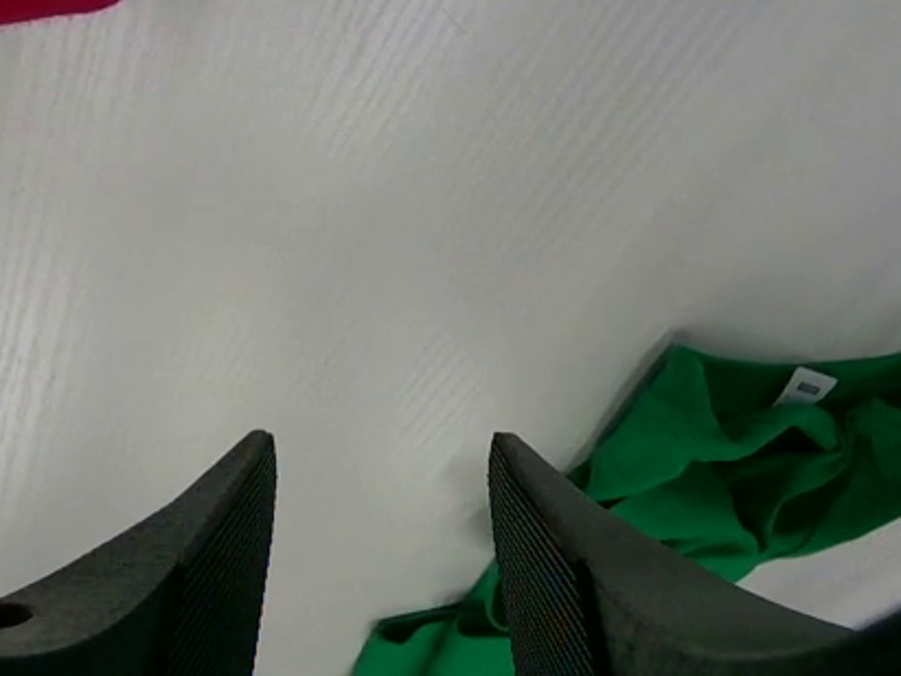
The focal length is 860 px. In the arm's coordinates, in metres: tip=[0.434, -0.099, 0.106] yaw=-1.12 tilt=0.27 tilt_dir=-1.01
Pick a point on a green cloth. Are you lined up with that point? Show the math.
Green cloth: pixel (739, 479)
Going straight down, the gripper lands at: (280, 142)
Offset right in the picture ≈ 0.178 m
Offset up in the picture ≈ -0.188 m
Picture right, in the arm's axes = (cos(yaw), sin(yaw)) = (cos(-1.12), sin(-1.12)) = (0.436, -0.900)
Picture up, in the arm's axes = (-sin(yaw), cos(yaw)) = (0.900, 0.436)
Move = offset right × picture right + offset up × picture up = 0.178 × (0.436, -0.900) + (-0.188) × (0.900, 0.436) = (-0.092, -0.242) m
Target = tip + move = (0.434, -0.099) + (-0.092, -0.242) = (0.342, -0.341) m
Length of the move = √((-0.092)² + (-0.242)²) = 0.259 m
Lined up (within 0.02 m)? 0.259 ≥ 0.02, so no
